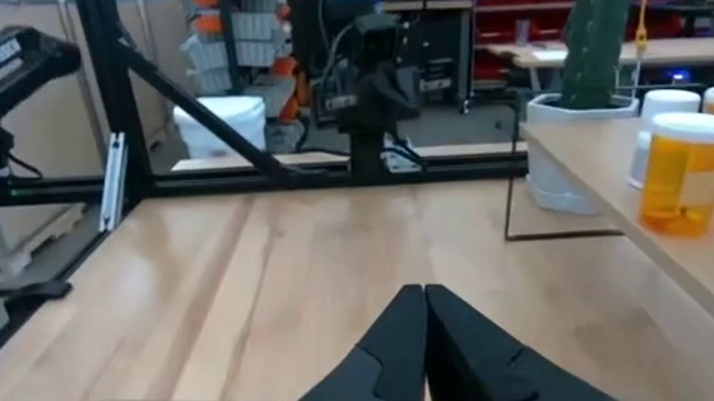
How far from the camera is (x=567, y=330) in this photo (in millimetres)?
432

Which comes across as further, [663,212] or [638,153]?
[638,153]

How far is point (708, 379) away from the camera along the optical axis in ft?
1.209

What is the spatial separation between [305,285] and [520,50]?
254.1 cm

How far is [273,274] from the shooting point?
0.554 metres

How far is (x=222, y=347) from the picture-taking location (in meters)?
0.443

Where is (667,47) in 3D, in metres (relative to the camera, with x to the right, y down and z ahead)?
(1.751, -0.861, 2.722)

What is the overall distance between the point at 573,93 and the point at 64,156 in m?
2.693

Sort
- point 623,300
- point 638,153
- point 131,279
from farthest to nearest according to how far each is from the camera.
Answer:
point 131,279 → point 623,300 → point 638,153

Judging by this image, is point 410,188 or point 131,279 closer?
point 131,279

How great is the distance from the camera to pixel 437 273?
53.7cm

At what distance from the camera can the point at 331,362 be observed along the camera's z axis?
41.5 cm

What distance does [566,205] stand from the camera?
648mm

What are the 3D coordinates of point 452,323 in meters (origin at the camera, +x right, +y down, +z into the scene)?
(0.016, 0.021, 0.083)

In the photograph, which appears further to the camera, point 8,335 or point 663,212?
point 8,335

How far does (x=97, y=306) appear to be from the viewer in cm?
51.4

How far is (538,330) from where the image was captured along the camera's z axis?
435mm

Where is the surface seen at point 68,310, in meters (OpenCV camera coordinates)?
(-0.296, 0.114, 0.509)

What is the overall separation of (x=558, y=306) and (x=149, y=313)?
1.334 ft

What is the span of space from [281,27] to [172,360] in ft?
8.816

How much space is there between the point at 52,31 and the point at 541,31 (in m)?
3.681

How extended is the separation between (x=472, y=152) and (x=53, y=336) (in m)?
0.687

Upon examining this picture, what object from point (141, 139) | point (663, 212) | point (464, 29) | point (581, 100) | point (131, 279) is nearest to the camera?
point (663, 212)
